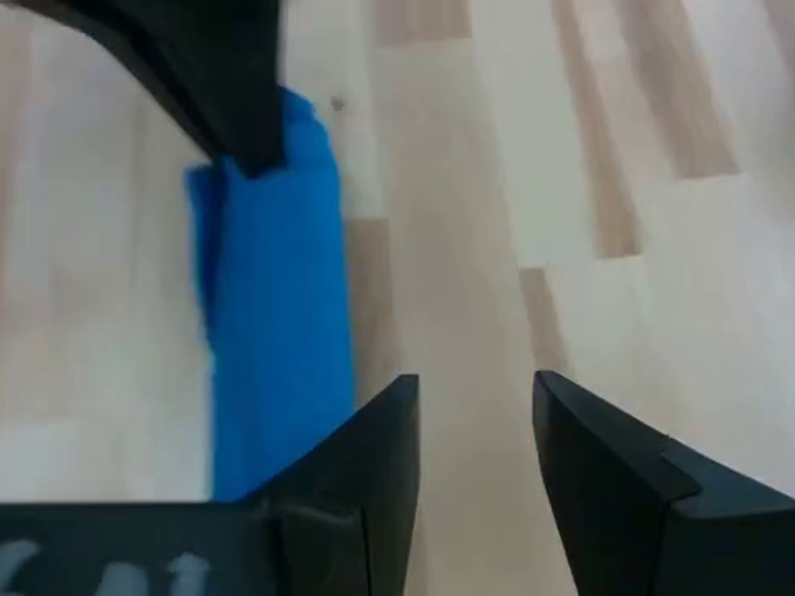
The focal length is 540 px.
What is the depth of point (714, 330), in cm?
17.9
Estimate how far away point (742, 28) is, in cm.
21.6
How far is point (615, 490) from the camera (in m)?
0.07
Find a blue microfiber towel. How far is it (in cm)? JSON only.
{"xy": [270, 247], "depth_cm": 17.2}
